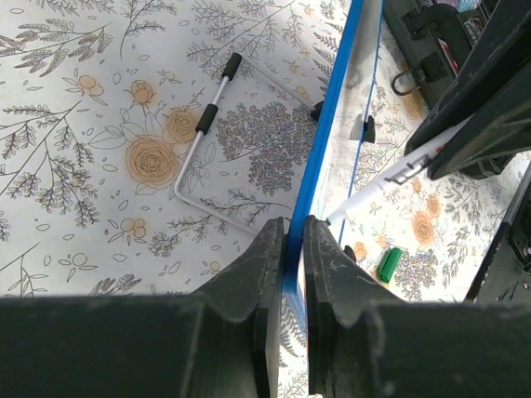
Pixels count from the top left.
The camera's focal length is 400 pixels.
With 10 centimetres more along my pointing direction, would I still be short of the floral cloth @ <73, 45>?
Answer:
Yes.
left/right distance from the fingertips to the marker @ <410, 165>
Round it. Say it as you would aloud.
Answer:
Right: five centimetres.
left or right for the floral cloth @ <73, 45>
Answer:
Left.
